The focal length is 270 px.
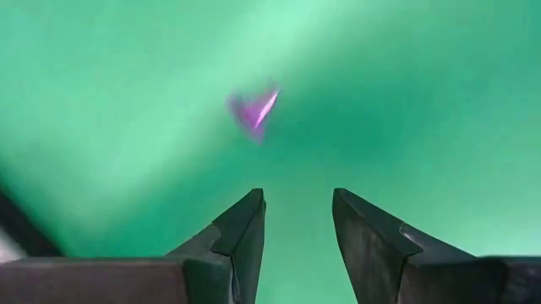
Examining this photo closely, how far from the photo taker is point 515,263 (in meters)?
0.035

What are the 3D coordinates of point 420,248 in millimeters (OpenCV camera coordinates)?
(33, 21, 61)

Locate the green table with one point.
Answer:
(423, 101)

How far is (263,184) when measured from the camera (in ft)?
0.453

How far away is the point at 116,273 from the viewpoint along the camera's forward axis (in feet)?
0.118

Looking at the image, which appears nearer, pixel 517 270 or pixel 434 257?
pixel 517 270

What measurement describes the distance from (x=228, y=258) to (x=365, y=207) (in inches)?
1.88

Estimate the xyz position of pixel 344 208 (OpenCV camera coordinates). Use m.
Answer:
(0.024, 0.018, 0.091)

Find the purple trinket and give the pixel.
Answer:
(254, 111)

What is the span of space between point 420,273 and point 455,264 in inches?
0.40

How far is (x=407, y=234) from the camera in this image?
6.8cm

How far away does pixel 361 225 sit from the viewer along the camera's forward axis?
7.8cm

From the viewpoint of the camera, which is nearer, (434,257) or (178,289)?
(178,289)

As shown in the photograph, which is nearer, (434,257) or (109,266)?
(109,266)

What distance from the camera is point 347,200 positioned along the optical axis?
0.302 ft

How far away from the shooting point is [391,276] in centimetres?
6.3

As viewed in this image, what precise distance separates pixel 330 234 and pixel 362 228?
70 millimetres

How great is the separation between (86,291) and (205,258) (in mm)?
23

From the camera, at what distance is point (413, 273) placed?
0.178ft
